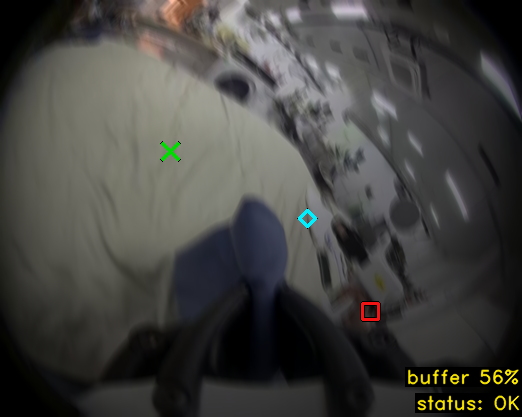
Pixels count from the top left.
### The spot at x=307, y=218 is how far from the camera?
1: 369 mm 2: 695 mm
2

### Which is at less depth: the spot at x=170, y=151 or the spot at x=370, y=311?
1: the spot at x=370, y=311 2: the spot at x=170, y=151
1

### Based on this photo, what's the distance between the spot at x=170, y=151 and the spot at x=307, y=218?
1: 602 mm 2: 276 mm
1

